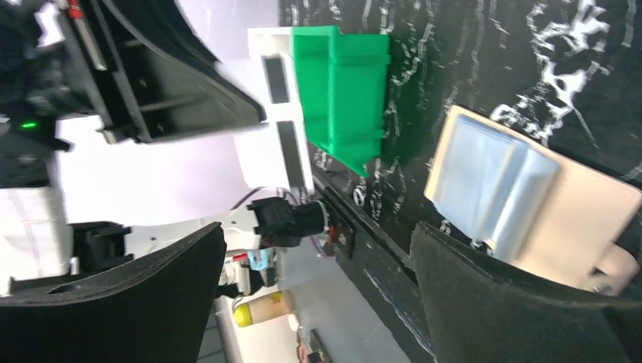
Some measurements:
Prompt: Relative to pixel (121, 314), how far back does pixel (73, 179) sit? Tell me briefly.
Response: Pixel (73, 179) is farther by 636 mm.

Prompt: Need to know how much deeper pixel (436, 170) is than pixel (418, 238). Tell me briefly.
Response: About 199 mm.

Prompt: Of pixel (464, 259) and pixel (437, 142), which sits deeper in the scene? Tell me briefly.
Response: Looks like pixel (437, 142).

